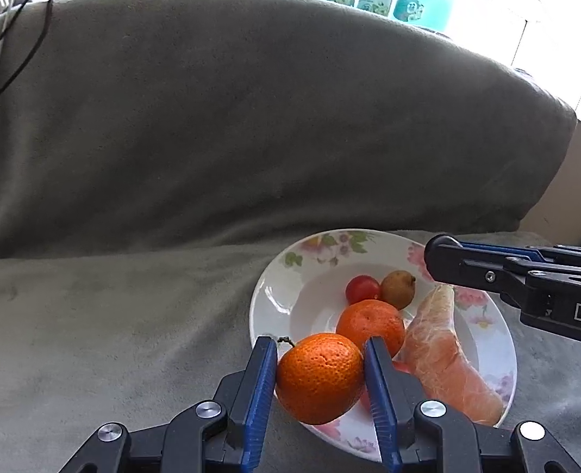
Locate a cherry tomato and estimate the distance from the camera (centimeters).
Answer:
[362,287], 22.2 centimeters

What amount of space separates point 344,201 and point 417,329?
5.74 inches

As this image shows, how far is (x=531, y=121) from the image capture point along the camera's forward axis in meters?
0.29

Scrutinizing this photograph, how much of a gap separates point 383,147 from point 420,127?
0.135ft

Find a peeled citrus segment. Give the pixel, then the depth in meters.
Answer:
(445, 360), 0.166 meters

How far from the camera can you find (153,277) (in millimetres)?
225

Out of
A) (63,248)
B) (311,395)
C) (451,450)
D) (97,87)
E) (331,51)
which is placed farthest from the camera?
(63,248)

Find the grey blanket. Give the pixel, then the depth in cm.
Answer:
(55,333), 17.2 cm

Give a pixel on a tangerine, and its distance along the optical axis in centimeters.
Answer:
[319, 376], 10.5 centimeters

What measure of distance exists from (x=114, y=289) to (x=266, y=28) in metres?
0.21

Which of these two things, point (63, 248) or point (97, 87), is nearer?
point (97, 87)

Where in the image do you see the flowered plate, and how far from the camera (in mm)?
(273, 289), 204 mm

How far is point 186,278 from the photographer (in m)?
0.23

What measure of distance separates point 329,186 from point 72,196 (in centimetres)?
21.9

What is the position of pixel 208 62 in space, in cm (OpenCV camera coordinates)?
(-5.8, -11.8, 20.2)

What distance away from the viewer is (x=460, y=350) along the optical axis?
0.17 metres

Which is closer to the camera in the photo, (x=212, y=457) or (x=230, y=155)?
(x=212, y=457)

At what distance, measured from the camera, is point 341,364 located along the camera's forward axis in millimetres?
107

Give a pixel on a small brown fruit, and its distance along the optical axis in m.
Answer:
[397,287], 0.221 m

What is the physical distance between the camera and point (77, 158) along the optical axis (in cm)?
20.9

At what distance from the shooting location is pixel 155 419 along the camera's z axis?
14.9 cm

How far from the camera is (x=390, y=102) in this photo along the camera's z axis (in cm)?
25.2

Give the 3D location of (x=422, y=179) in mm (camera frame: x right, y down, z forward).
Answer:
(130, -58, 311)
